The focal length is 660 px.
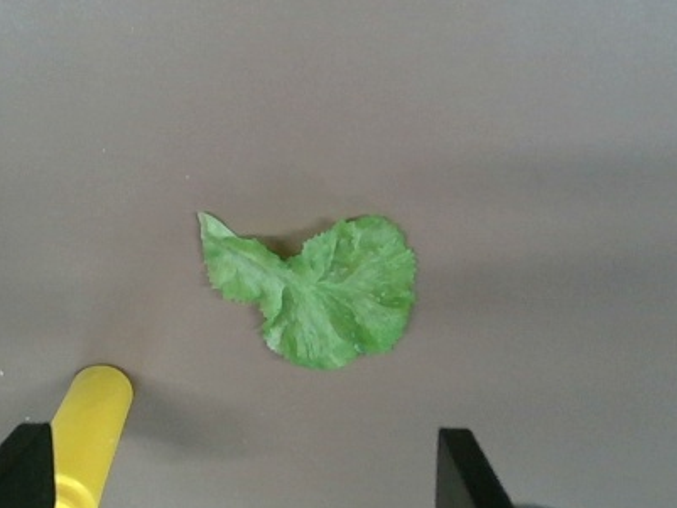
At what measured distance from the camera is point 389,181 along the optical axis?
0.47 m

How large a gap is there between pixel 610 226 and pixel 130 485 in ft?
1.40

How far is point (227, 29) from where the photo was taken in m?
0.42

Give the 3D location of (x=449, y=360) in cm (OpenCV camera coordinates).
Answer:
(8.5, 8.2, 52.1)

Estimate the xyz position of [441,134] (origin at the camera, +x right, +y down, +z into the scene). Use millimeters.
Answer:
(72, -85, 461)

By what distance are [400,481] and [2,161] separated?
0.40 metres

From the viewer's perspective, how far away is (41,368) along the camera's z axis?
0.49 m

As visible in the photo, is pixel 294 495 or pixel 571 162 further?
pixel 294 495

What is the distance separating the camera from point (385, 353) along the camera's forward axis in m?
0.51

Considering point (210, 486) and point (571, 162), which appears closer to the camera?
point (571, 162)

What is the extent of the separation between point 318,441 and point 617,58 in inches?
14.30

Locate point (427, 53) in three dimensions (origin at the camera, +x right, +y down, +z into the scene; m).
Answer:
(0.061, -0.138, 0.442)

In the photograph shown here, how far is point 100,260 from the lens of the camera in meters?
0.47

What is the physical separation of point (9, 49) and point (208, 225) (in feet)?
0.59

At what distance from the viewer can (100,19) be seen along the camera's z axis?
0.41 m

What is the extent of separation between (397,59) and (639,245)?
23.1 cm

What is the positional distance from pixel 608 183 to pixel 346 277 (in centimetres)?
20.2

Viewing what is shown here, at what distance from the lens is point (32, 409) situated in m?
0.50

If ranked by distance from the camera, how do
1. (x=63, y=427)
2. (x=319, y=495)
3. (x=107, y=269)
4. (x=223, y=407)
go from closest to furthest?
(x=63, y=427) → (x=107, y=269) → (x=223, y=407) → (x=319, y=495)

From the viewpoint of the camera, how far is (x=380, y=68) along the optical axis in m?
0.44

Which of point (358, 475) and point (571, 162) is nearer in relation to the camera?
point (571, 162)

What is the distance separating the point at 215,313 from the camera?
49.1 centimetres

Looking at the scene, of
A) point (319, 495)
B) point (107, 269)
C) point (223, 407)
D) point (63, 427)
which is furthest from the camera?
point (319, 495)
